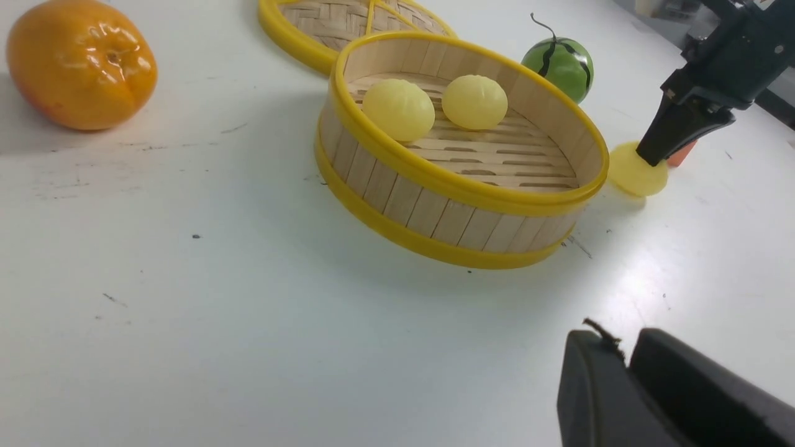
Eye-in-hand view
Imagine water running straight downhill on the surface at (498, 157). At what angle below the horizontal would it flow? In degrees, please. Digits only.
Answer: 3
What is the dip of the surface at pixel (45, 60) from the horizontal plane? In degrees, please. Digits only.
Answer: 61
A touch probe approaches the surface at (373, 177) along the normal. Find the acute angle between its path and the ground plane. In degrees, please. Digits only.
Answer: 5
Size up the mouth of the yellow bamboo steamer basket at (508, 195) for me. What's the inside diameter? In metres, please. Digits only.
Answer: 0.193
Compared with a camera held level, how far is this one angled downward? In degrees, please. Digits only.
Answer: 39
